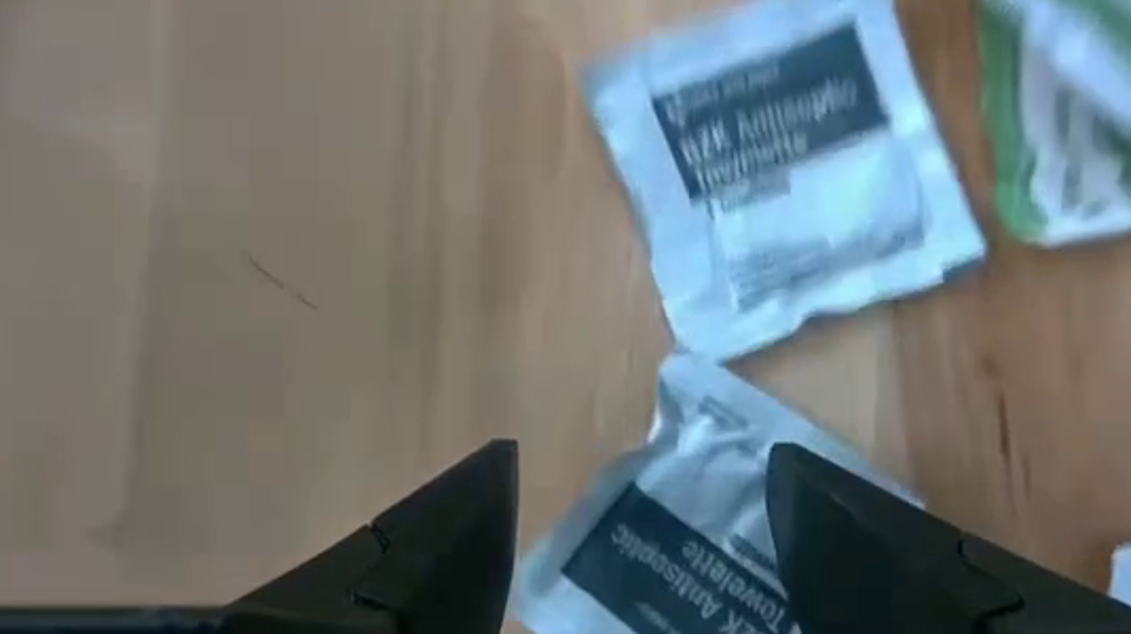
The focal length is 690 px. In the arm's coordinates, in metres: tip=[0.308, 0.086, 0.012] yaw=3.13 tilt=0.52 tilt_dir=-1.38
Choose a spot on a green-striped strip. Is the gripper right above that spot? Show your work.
Green-striped strip: at (1117, 106)
Where the gripper would land: (656, 484)
Error right in the image ≈ 0.077 m
Error up in the image ≈ 0.061 m
Image right, in the arm's axes = (cos(yaw), sin(yaw)) = (cos(3.13), sin(3.13)) = (-1.000, 0.012)
Image up, in the arm's axes = (-sin(yaw), cos(yaw)) = (-0.012, -1.000)
Move = error right × image right + error up × image up = 0.077 × (-1.000, 0.012) + 0.061 × (-0.012, -1.000) = (-0.078, -0.060) m
Goal = tip + move = (0.308, 0.086) + (-0.078, -0.060) = (0.230, 0.026) m
Length of the move = √((-0.078)² + (-0.060)²) = 0.098 m
Lined up (within 0.02 m)? 0.098 ≥ 0.02, so no
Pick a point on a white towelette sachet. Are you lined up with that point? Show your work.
White towelette sachet: at (698, 567)
Where the gripper would land: (656, 484)
Error right in the image ≈ 0.007 m
Error up in the image ≈ -0.014 m
Image right, in the arm's axes = (cos(yaw), sin(yaw)) = (cos(3.13), sin(3.13)) = (-1.000, 0.012)
Image up, in the arm's axes = (-sin(yaw), cos(yaw)) = (-0.012, -1.000)
Move = error right × image right + error up × image up = 0.007 × (-1.000, 0.012) + (-0.014) × (-0.012, -1.000) = (-0.007, 0.014) m
Goal = tip + move = (0.308, 0.086) + (-0.007, 0.014) = (0.301, 0.100) m
Length of the move = √((-0.007)² + 0.014²) = 0.016 m
Lined up (within 0.02 m)? 0.016 < 0.02, so yes
